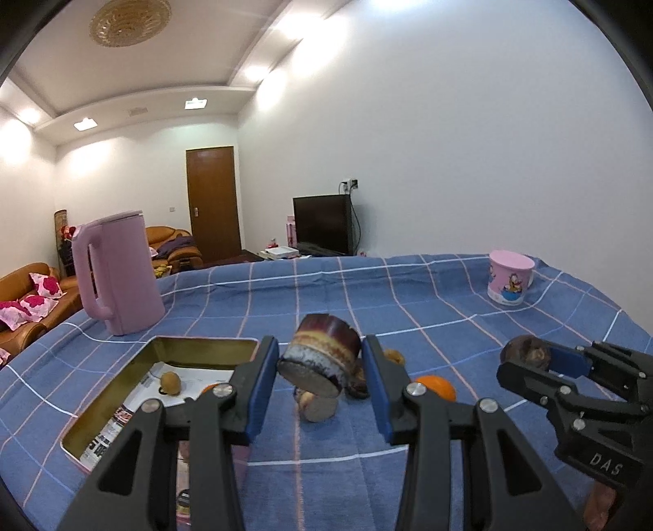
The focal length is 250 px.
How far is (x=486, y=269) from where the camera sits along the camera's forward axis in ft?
1.52

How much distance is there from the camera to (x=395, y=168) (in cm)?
138.5

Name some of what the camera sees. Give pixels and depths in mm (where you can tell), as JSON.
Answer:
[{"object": "open pink tin", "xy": [123, 388], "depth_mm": 186}, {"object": "pink kettle", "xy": [116, 274], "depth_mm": 326}, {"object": "orange", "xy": [437, 387]}, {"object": "small brown fruit", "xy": [170, 382], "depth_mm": 220}]

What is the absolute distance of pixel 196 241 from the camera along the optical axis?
12.994ft

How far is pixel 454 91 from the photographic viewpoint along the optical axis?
869mm

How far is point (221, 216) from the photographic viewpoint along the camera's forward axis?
162.70 inches

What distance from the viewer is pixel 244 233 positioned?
441.4cm

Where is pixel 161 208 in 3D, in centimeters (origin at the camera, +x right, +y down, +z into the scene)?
(-265.2, -117.7, 344.8)

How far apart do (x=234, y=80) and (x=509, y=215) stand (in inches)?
142.68

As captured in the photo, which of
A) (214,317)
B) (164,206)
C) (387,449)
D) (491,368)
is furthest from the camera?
(164,206)

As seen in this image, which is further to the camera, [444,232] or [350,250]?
[350,250]

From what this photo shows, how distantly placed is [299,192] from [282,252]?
67.1 cm

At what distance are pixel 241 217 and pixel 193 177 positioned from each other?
3.860 feet

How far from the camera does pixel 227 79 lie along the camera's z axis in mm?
2518

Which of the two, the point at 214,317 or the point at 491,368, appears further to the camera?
the point at 214,317

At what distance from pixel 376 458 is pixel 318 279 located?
349mm

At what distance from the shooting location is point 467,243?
110.5cm

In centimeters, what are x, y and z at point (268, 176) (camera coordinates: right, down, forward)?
(-67.1, -134.3, 302.8)
